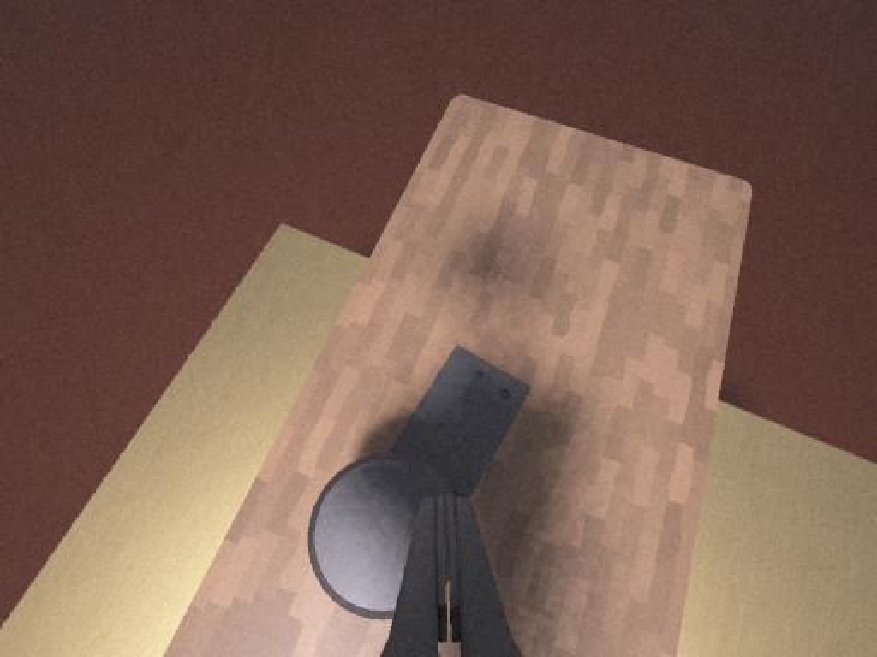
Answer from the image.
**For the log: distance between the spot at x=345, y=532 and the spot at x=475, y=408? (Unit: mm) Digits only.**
152

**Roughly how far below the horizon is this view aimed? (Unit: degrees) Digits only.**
66

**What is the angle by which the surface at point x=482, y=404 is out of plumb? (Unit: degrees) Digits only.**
90

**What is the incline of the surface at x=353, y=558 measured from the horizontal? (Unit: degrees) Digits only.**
0

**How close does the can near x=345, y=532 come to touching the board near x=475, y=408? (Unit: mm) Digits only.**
7

